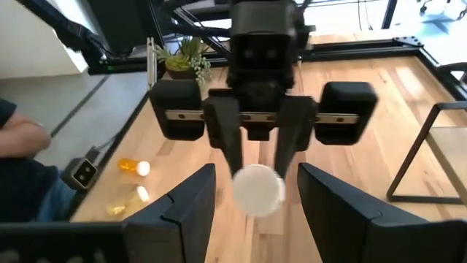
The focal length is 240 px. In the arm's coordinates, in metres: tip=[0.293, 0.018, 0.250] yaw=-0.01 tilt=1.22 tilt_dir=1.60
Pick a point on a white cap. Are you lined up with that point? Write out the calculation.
White cap: at (257, 189)
Spot straight below the gripper: (263, 194)
Error right in the image ≈ -0.003 m
Error up in the image ≈ 0.002 m
Image right, in the arm's axes = (cos(yaw), sin(yaw)) = (cos(-0.01), sin(-0.01)) = (1.000, -0.010)
Image up, in the arm's axes = (-sin(yaw), cos(yaw)) = (0.010, 1.000)
Move = error right × image right + error up × image up = -0.003 × (1.000, -0.010) + 0.002 × (0.010, 1.000) = (-0.003, 0.002) m
Target = tip + move = (0.293, 0.018) + (-0.003, 0.002) = (0.290, 0.020) m
Length of the move = √((-0.003)² + 0.002²) = 0.004 m
Lined up (within 0.02 m)? 0.004 < 0.02, so yes
